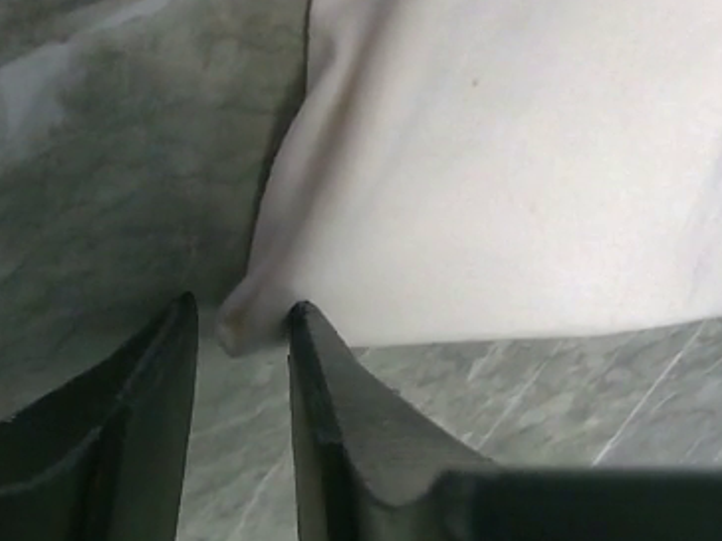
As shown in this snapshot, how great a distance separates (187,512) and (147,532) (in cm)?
8.2

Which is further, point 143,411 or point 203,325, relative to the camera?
point 203,325

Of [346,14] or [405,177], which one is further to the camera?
[405,177]

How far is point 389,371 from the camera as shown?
0.654 feet

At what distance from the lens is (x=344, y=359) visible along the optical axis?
11.2 cm

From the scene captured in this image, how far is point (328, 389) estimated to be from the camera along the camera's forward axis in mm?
99

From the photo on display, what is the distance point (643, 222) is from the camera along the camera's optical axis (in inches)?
7.99

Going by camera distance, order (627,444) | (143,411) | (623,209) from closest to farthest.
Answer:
(143,411) < (623,209) < (627,444)

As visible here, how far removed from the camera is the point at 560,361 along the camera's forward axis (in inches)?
9.80

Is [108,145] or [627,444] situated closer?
[108,145]

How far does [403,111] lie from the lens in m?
0.14

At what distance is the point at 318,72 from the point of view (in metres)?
0.14

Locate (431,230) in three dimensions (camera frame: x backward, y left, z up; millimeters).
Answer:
(-165, -14, 8)

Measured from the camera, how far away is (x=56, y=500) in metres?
0.06

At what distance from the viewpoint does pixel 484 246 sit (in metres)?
0.18

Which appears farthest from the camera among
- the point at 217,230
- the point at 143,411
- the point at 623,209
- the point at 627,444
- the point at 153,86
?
the point at 627,444

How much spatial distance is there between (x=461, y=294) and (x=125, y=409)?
10.4 cm

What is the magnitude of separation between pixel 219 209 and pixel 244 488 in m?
0.08

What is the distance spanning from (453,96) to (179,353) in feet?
0.23

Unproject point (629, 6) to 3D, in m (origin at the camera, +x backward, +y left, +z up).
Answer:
(-0.163, -0.055, 0.054)

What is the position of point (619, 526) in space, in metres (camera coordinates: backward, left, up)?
(-0.034, -0.011, -0.010)

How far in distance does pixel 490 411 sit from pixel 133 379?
0.520 feet
